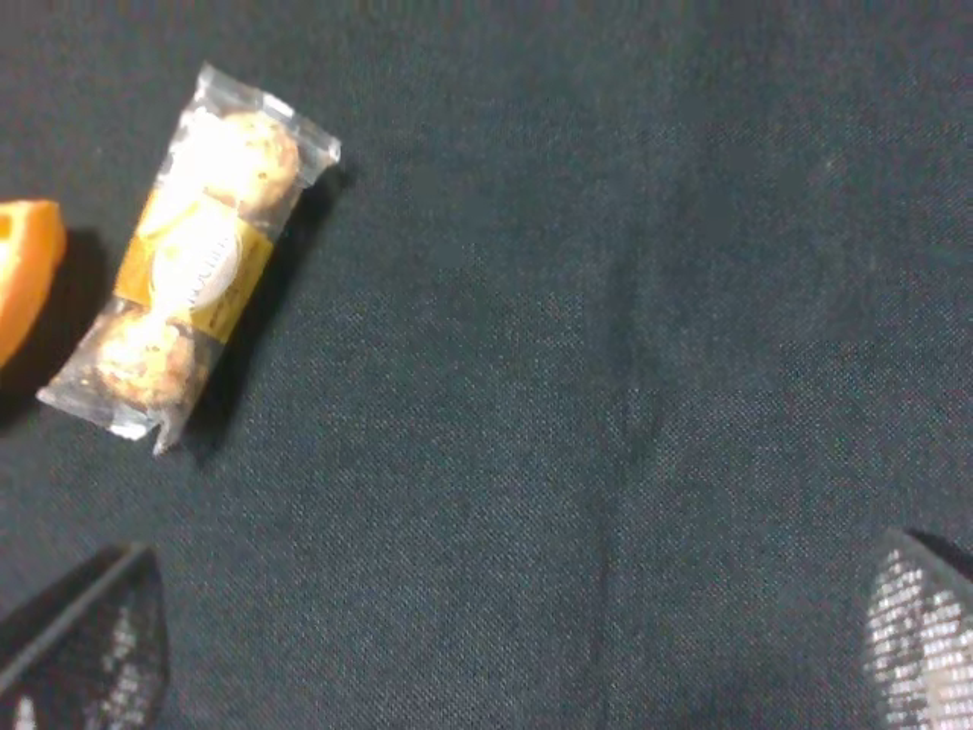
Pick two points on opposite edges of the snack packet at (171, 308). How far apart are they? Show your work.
Actual size ≈ 13.8 cm
Edge pixels: (110, 431), (278, 99)
Size in the image = √((278 − 110)² + (431 − 99)²) = 372 px
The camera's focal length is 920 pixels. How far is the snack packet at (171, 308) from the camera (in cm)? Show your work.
Depth = focal length × actual size / size in the image = 920 × 13.8 / 372 = 34.1 cm
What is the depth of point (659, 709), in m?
0.363
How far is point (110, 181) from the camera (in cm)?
36.1
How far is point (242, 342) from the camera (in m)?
0.361
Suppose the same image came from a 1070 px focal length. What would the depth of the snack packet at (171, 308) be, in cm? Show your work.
Depth = focal length × actual size / size in the image = 1070 × 13.8 / 372 = 39.7 cm
